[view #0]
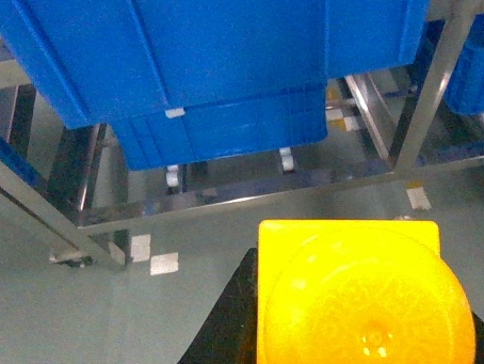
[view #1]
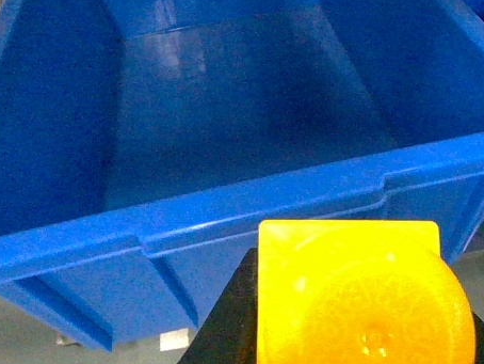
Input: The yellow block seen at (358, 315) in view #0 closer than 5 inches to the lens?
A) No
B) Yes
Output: B
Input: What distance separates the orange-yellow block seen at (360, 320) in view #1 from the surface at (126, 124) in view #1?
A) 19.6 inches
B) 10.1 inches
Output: A
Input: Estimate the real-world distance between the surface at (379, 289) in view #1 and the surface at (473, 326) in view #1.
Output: 0.6 inches
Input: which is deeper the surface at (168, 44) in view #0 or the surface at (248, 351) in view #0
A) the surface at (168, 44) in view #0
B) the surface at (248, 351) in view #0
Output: A
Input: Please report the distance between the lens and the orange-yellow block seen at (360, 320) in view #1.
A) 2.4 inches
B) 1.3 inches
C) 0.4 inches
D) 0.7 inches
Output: A
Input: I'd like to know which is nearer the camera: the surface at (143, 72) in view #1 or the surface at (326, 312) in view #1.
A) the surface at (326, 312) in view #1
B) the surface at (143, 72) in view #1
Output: A
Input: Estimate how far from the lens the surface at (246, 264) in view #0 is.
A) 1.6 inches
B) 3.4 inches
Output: B
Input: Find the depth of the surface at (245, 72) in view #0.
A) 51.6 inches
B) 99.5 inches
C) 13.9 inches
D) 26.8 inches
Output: C
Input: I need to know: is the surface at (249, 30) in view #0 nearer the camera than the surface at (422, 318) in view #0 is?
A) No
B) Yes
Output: A
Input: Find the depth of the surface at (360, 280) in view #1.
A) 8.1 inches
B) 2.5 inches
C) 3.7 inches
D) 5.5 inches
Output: B
